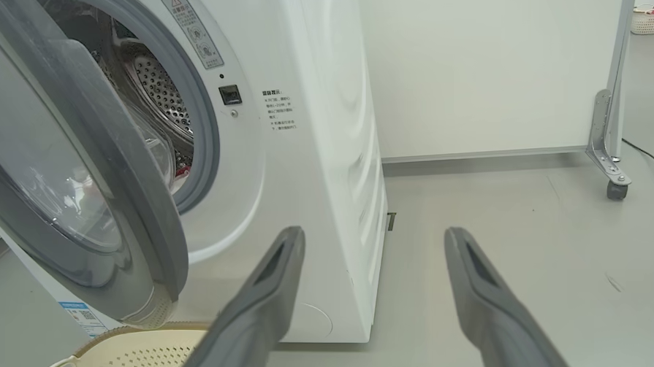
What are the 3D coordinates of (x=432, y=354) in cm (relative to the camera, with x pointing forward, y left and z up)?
(53.0, -16.6, -27.2)

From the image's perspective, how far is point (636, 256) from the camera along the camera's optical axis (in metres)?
0.548

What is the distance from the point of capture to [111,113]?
27.1 cm

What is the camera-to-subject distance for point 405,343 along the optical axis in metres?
0.567

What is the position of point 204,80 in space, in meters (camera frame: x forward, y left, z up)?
(0.420, 0.131, 0.110)

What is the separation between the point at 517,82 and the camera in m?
0.851

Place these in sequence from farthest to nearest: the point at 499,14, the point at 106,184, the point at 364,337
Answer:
1. the point at 499,14
2. the point at 364,337
3. the point at 106,184

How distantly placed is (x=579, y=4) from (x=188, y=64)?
78.7 centimetres

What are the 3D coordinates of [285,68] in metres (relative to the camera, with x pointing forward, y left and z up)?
(0.381, 0.041, 0.113)

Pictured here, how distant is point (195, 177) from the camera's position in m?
0.463

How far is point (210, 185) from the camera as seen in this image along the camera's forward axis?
18.51 inches

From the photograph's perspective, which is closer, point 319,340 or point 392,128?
point 319,340

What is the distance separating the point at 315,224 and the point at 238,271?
0.506ft

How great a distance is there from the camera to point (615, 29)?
0.741m

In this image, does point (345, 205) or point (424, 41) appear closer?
point (345, 205)

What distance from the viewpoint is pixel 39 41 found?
0.251m

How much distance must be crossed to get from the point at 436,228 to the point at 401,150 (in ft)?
0.906

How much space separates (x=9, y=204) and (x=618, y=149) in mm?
1203

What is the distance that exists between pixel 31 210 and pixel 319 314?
435 millimetres

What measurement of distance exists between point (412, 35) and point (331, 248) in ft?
2.014

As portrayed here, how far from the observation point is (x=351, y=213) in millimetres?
496

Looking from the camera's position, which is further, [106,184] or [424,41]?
[424,41]

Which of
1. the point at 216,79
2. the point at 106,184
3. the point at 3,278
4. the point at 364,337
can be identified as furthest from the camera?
the point at 3,278
